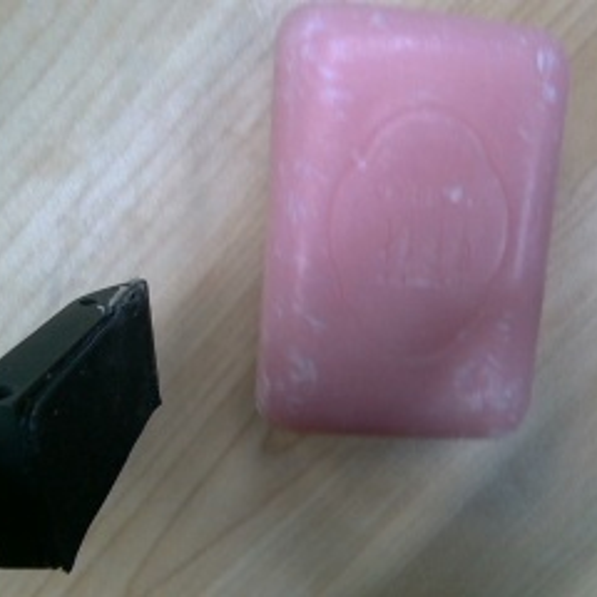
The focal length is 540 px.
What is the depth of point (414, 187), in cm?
9.2
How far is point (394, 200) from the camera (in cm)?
9.2
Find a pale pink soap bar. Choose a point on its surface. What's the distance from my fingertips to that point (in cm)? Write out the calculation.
Where the fingertips would meet: pixel (382, 334), depth ≈ 11.4 cm
Pale pink soap bar: pixel (421, 98), depth ≈ 9.0 cm
Ahead = object depth - fingertip depth = 9.0 - 11.4 = -2.4 cm
Right of the fingertips ≈ 0.5 cm
Down from the fingertips ≈ -4.1 cm
Distance = √(ahead² + right² + down²) = √((-2.4)² + 0.5² + (-4.1)²) = 4.8 cm
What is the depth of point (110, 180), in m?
0.115
